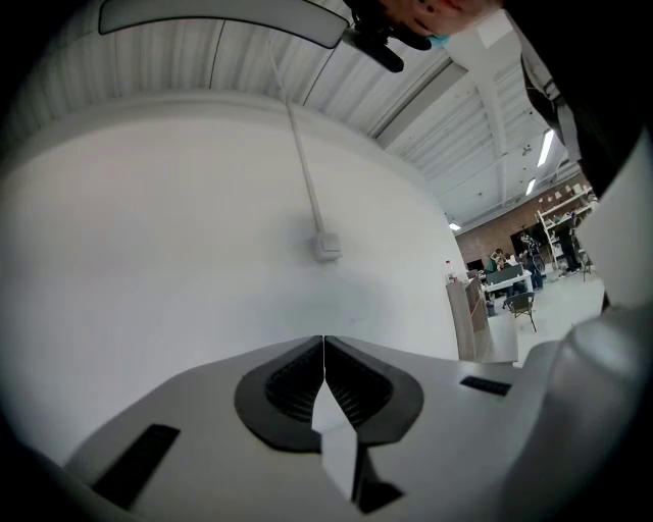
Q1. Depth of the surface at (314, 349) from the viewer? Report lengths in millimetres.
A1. 91 mm

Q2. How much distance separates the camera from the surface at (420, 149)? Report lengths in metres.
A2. 1.555 m

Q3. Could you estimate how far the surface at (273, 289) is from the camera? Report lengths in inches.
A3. 16.3 in

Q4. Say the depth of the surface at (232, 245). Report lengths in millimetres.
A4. 393 mm

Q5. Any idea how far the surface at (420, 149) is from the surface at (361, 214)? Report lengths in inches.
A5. 71.8 in

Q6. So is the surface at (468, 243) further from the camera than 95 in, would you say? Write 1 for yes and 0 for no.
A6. 1

